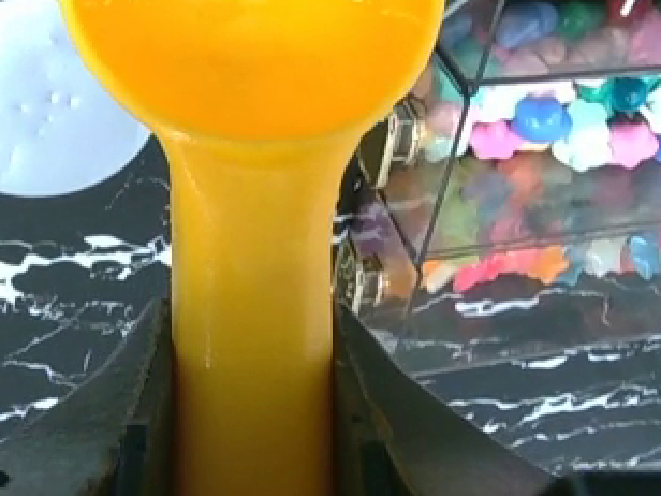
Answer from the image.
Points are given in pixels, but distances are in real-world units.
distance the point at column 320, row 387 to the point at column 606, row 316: 43.1 cm.
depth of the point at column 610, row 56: 32.0 cm.
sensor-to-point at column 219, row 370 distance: 11.5 cm.
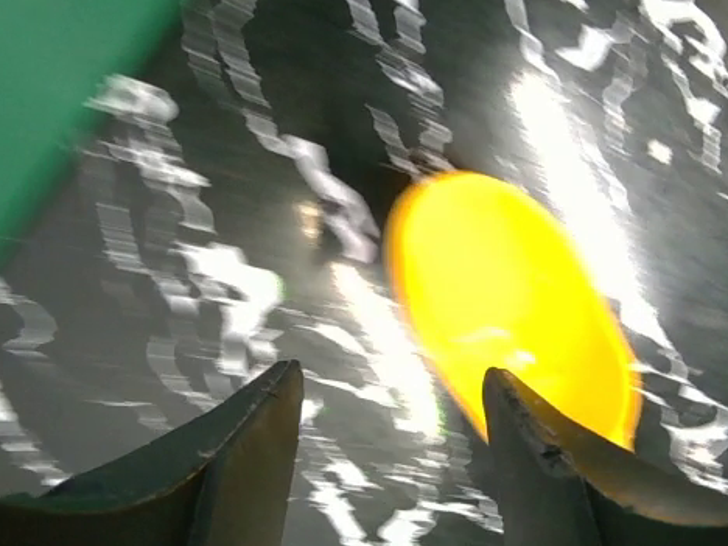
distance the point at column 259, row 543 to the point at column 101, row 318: 18.6 cm.
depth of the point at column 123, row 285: 25.4 cm.
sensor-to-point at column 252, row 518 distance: 9.5 cm.
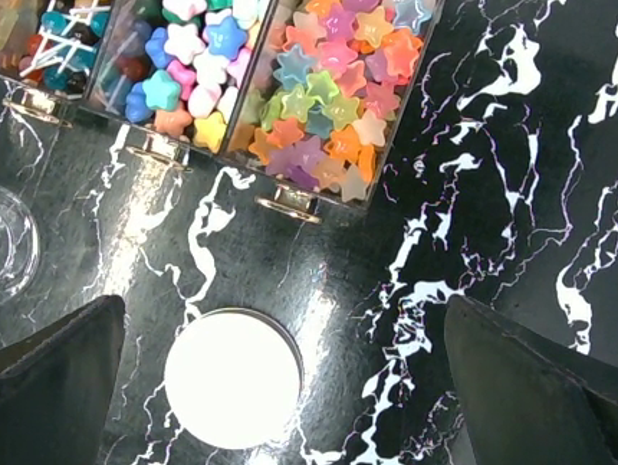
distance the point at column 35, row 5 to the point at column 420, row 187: 26.4 cm.
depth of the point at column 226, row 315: 34.1 cm.
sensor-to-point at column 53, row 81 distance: 34.3 cm.
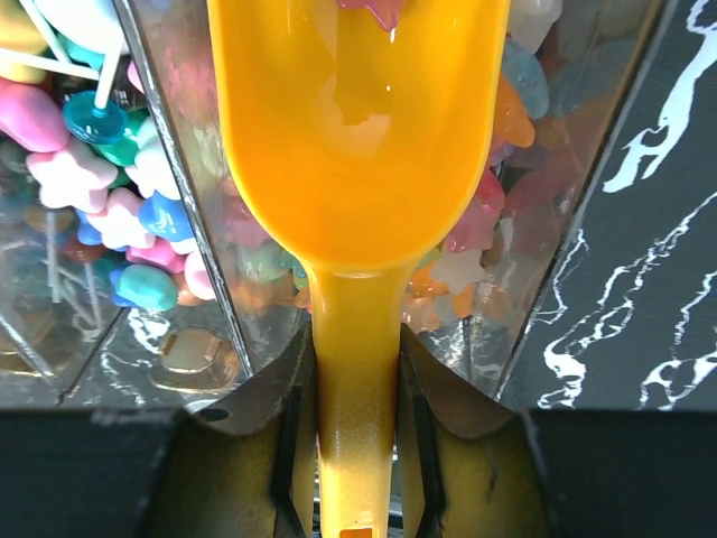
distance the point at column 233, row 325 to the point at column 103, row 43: 7.7 cm.
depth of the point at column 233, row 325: 12.1 cm.
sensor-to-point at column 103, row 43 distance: 10.5 cm.
